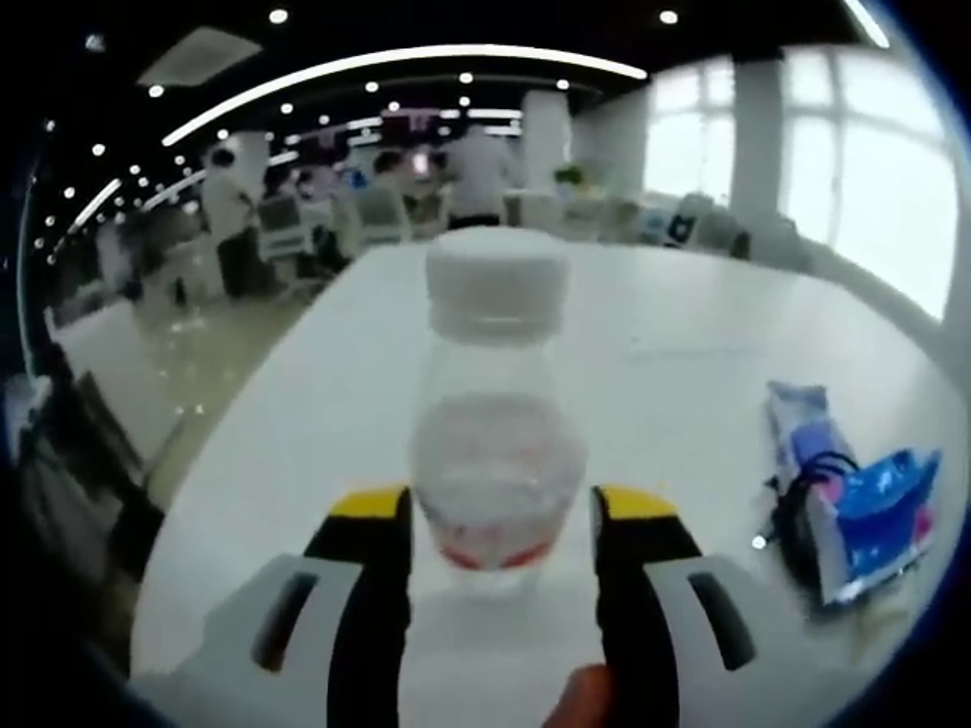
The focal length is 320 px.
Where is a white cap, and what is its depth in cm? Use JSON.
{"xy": [496, 279], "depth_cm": 6.0}
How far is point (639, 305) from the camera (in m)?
0.48
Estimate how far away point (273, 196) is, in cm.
180.2
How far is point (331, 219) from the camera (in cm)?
262.0
